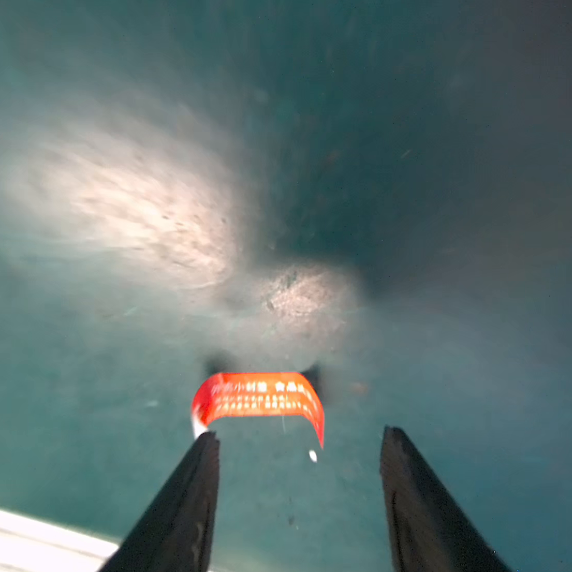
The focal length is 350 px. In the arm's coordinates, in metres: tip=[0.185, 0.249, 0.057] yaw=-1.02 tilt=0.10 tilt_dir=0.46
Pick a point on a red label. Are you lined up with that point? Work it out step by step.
Red label: at (259, 398)
Going straight down, the gripper lands at: (294, 356)
Gap right in the picture ≈ -0.014 m
Gap up in the picture ≈ -0.019 m
Picture right, in the arm's axes = (cos(yaw), sin(yaw)) = (cos(-1.02), sin(-1.02)) = (0.523, -0.852)
Picture up, in the arm's axes = (-sin(yaw), cos(yaw)) = (0.852, 0.523)
Move = gap right · picture right + gap up · picture up = -0.014 · (0.523, -0.852) + (-0.019) · (0.852, 0.523) = (-0.024, 0.002) m
Target = tip + move = (0.185, 0.249) + (-0.024, 0.002) = (0.161, 0.251) m
Length of the move = √((-0.024)² + 0.002²) = 0.024 m
Lined up (within 0.02 m)? 0.024 ≥ 0.02, so no
